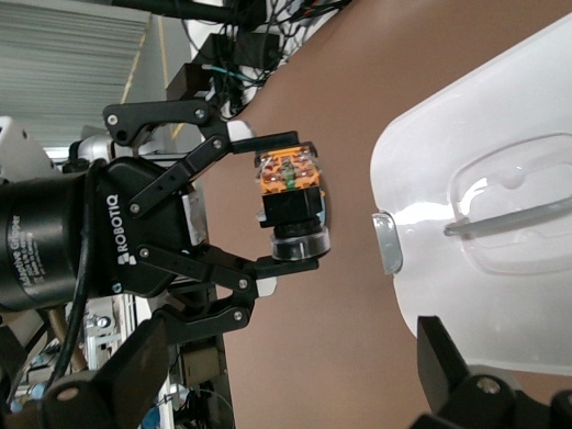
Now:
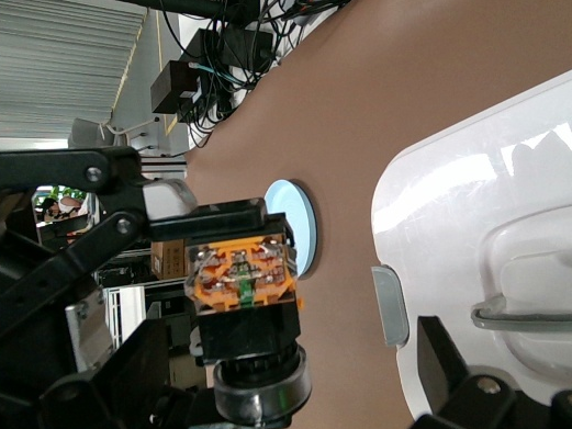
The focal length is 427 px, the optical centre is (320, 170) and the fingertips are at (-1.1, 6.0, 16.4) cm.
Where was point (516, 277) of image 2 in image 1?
[475, 202]
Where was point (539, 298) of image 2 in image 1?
[491, 213]
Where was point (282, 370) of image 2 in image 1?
[312, 230]
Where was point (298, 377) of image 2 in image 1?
[321, 236]
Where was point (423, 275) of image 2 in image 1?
[411, 213]
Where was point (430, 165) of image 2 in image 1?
[414, 128]
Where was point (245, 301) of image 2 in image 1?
[290, 187]
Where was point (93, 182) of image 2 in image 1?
[200, 118]
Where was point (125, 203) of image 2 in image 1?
[216, 131]
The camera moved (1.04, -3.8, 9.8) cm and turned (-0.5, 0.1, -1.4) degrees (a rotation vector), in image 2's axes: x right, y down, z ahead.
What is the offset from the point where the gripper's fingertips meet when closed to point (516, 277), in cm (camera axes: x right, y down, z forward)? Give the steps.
Same point in image 1: (475, 202)
Lens distortion: small
Without the rotation = (475, 202) rotated by (0.5, -0.1, 1.4) degrees = (473, 202)
Parallax in y = 202 − 277 = -75 px
Pixels from centre = 202 − 170 = 32 px
Depth = (focal length × move down − pixels from centre × move ahead) ÷ parallax = (427 × (-3.8) − 32 × 9.8) ÷ (-75) = (-1622.6 − 313.6) ÷ (-75) = -1936.2 ÷ (-75) = 25.8 cm
Right of the camera = (x − centre x) × depth ÷ focal length = (516 − 320) × 25.8 ÷ 427 = 11.8 cm
Down from the camera = (y − centre y) × depth ÷ focal length = (277 − 170) × 25.8 ÷ 427 = 6.5 cm
From the fingertips = (right, down, depth) − fingertips = (11.8, 6.5, 25.8) − (-1.1, 6.0, 16.4) = (12.9, 0.5, 9.4) cm
If I closed now, would that point be between the fingertips? no
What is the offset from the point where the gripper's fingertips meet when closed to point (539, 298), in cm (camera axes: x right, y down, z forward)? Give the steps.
Same point in image 1: (491, 213)
Lens distortion: small
Without the rotation = (491, 213) rotated by (0.5, -0.1, 1.4) degrees = (489, 213)
Parallax in y = 213 − 298 = -85 px
Pixels from centre = 213 − 170 = 43 px
Depth = (focal length × move down − pixels from centre × move ahead) ÷ parallax = (427 × (-3.8) − 43 × 9.8) ÷ (-85) = (-1622.6 − 421.4) ÷ (-85) = -2044 ÷ (-85) = 24.0 cm
Right of the camera ≈ 12.5 cm
Down from the camera ≈ 7.3 cm
From the fingertips = (right, down, depth) − fingertips = (12.5, 7.3, 24.0) − (-1.1, 6.0, 16.4) = (13.6, 1.3, 7.6) cm
If I closed now, would that point be between the fingertips? no
